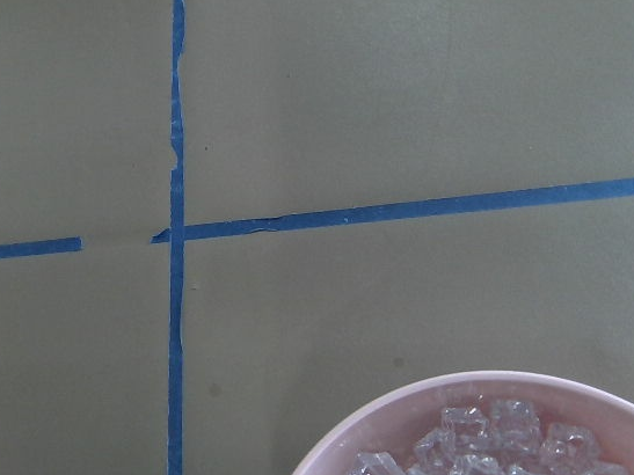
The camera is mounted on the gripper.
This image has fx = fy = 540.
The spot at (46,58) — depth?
16.0 in.
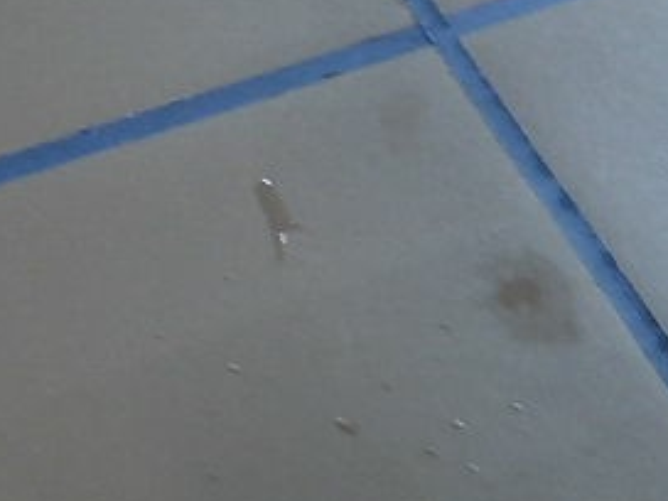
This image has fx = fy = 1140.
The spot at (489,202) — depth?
15.4 in.
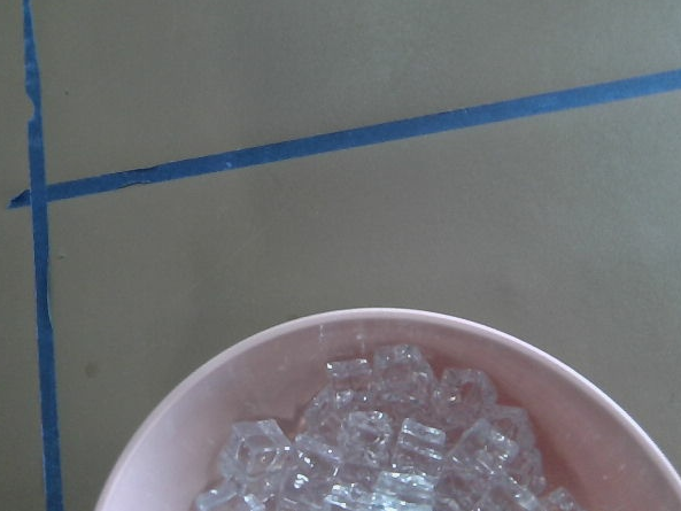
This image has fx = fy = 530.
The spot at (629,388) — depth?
10.0 in.
